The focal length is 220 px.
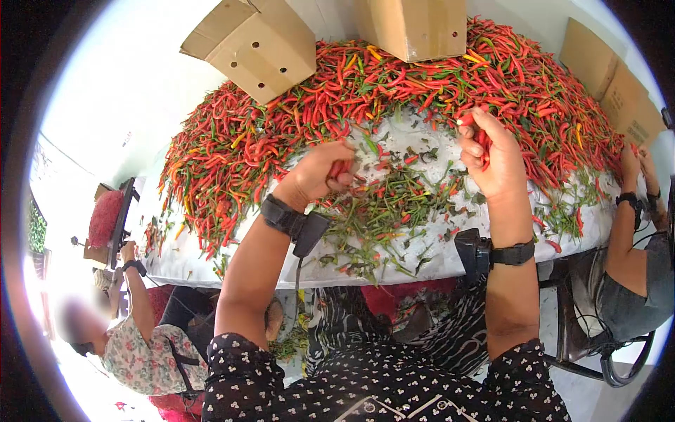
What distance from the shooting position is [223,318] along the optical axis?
220 mm

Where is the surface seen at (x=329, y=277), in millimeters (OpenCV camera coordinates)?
(-43, 86, 331)

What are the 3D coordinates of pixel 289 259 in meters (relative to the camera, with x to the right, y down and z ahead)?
(-0.114, 0.062, 0.355)

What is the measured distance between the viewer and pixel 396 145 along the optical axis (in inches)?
15.53

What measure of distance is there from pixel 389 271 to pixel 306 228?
141 millimetres

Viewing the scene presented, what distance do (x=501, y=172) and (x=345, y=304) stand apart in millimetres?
457

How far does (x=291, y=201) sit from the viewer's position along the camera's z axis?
283 millimetres

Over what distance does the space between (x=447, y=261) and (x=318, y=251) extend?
8.16 inches

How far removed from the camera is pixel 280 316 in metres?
1.02

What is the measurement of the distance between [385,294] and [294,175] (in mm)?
733

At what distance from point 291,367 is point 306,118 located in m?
1.16

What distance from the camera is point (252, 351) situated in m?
0.19

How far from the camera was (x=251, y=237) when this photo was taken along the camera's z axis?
0.26 meters

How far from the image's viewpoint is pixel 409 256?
0.32m

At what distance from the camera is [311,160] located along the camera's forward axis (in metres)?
0.27

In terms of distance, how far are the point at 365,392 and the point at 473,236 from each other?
0.23 metres

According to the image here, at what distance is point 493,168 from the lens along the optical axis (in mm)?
196

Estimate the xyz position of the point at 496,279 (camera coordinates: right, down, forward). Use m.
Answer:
(0.184, 0.073, 0.234)
